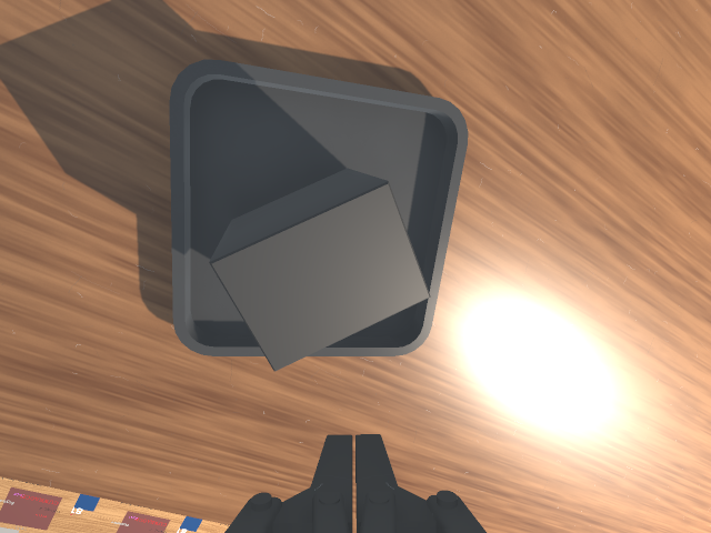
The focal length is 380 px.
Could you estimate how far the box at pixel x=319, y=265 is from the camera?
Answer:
155 mm
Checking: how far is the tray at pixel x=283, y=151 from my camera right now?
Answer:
223 mm
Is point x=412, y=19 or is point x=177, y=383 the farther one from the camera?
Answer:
point x=177, y=383
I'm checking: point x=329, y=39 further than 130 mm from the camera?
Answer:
yes
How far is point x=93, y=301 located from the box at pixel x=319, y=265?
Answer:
164 mm
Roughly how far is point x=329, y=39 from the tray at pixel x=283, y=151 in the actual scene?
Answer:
67 mm
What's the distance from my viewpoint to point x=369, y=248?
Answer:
157 mm
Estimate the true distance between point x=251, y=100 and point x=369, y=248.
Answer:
120 mm
